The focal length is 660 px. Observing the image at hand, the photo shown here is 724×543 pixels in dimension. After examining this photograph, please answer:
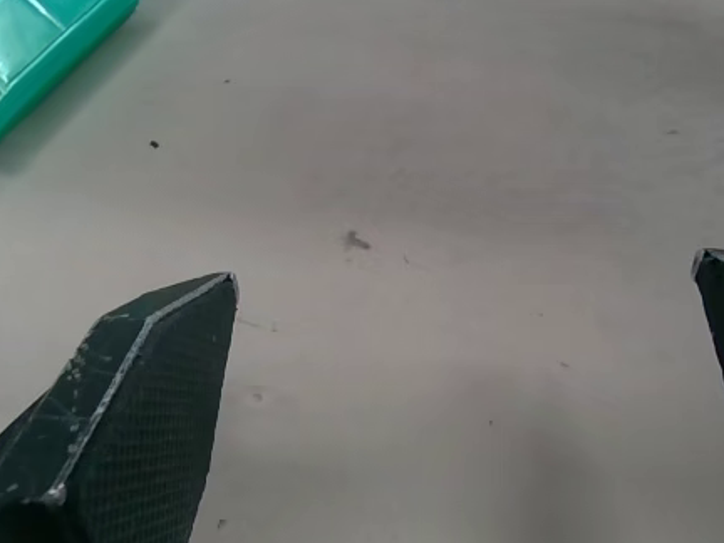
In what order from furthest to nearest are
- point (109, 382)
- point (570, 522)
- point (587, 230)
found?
1. point (587, 230)
2. point (570, 522)
3. point (109, 382)

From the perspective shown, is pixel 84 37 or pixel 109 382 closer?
pixel 109 382

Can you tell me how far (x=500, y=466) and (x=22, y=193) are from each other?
0.14 meters

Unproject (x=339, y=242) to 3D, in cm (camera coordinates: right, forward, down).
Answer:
(-0.5, 16.3, -0.7)

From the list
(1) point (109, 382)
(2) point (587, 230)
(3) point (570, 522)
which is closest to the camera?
(1) point (109, 382)

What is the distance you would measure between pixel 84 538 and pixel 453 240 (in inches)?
4.55

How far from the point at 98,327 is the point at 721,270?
0.272 ft

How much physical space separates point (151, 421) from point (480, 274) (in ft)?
0.32

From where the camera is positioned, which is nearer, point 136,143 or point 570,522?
point 570,522

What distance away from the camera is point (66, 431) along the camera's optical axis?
6.3 cm

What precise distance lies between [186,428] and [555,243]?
0.11 meters

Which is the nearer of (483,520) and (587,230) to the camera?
(483,520)

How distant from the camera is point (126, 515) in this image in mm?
67

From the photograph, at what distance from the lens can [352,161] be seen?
18.1 centimetres

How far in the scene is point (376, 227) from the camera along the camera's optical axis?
0.17 metres

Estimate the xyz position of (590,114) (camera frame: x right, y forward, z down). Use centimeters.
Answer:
(6.8, 19.0, -4.6)

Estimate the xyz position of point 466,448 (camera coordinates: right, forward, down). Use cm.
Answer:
(2.0, 12.6, 3.4)

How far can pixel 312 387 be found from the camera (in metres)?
0.14

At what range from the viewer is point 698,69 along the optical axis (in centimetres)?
20.4

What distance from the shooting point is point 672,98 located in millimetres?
194

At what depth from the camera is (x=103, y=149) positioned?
0.621 ft

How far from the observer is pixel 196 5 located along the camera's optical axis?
23.2 cm

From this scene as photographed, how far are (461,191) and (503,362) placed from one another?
0.05 meters
